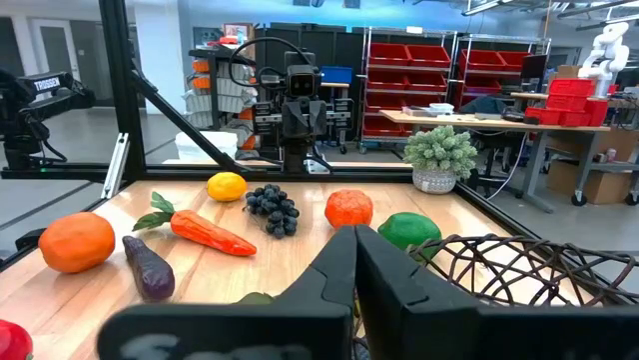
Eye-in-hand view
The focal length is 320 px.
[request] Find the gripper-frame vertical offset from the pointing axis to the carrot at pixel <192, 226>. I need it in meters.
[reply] You'd move 0.167 m down.
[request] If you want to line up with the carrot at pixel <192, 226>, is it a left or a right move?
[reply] Left for the carrot at pixel <192, 226>.
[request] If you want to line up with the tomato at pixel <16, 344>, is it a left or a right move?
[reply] Left for the tomato at pixel <16, 344>.
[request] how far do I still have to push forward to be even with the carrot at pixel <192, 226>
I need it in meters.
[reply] Looks like 0.314 m.
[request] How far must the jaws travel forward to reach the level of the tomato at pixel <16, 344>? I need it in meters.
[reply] 0.088 m.
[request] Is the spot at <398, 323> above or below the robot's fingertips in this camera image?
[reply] The spot at <398, 323> appears below the robot's fingertips in the camera image.
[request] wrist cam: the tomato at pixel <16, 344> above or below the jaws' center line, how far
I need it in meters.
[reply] Roughly 0.145 m down.
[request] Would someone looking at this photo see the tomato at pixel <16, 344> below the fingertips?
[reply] Yes.
